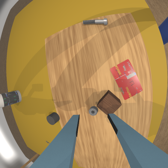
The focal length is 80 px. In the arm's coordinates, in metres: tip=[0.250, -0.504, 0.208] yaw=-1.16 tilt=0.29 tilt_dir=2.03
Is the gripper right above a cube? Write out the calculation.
Cube: pixel (109, 103)
Where the gripper would land: (102, 95)
Offset right in the picture ≈ 0.019 m
Offset up in the picture ≈ -0.006 m
Picture right, in the arm's axes = (cos(yaw), sin(yaw)) = (cos(-1.16), sin(-1.16)) = (0.399, -0.917)
Picture up, in the arm's axes = (-sin(yaw), cos(yaw)) = (0.917, 0.399)
Move = offset right × picture right + offset up × picture up = 0.019 × (0.399, -0.917) + (-0.006) × (0.917, 0.399) = (0.002, -0.020) m
New position = tip + move = (0.250, -0.504) + (0.002, -0.020) = (0.252, -0.524) m
Length of the move = √(0.002² + (-0.020)²) = 0.02010 m
Lined up (within 0.02 m)? 0.02010 ≥ 0.02, so no
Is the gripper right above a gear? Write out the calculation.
Gear: pixel (92, 112)
Where the gripper would land: (102, 95)
Offset right in the picture ≈ -0.021 m
Offset up in the picture ≈ -0.045 m
Picture right, in the arm's axes = (cos(yaw), sin(yaw)) = (cos(-1.16), sin(-1.16)) = (0.399, -0.917)
Picture up, in the arm's axes = (-sin(yaw), cos(yaw)) = (0.917, 0.399)
Move = offset right × picture right + offset up × picture up = -0.021 × (0.399, -0.917) + (-0.045) × (0.917, 0.399) = (-0.050, 0.001) m
New position = tip + move = (0.250, -0.504) + (-0.050, 0.001) = (0.200, -0.503) m
Length of the move = √((-0.050)² + 0.001²) = 0.050 m
Lined up (within 0.02 m)? 0.050 ≥ 0.02, so no
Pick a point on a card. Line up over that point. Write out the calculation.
Card: pixel (126, 79)
Where the gripper would land: (102, 95)
Offset right in the picture ≈ 0.061 m
Offset up in the picture ≈ 0.041 m
Picture right, in the arm's axes = (cos(yaw), sin(yaw)) = (cos(-1.16), sin(-1.16)) = (0.399, -0.917)
Picture up, in the arm's axes = (-sin(yaw), cos(yaw)) = (0.917, 0.399)
Move = offset right × picture right + offset up × picture up = 0.061 × (0.399, -0.917) + 0.041 × (0.917, 0.399) = (0.062, -0.040) m
New position = tip + move = (0.250, -0.504) + (0.062, -0.040) = (0.312, -0.544) m
Length of the move = √(0.062² + (-0.040)²) = 0.074 m
Lined up before moving (within 0.02 m)? 0.074 ≥ 0.02, so no
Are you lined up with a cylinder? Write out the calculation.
Cylinder: pixel (53, 118)
Where the gripper would land: (102, 95)
Offset right in the picture ≈ -0.138 m
Offset up in the picture ≈ -0.078 m
Picture right, in the arm's axes = (cos(yaw), sin(yaw)) = (cos(-1.16), sin(-1.16)) = (0.399, -0.917)
Picture up, in the arm's axes = (-sin(yaw), cos(yaw)) = (0.917, 0.399)
Move = offset right × picture right + offset up × picture up = -0.138 × (0.399, -0.917) + (-0.078) × (0.917, 0.399) = (-0.127, 0.095) m
New position = tip + move = (0.250, -0.504) + (-0.127, 0.095) = (0.123, -0.409) m
Length of the move = √((-0.127)² + 0.095²) = 0.159 m
Lined up (within 0.02 m)? 0.159 ≥ 0.02, so no
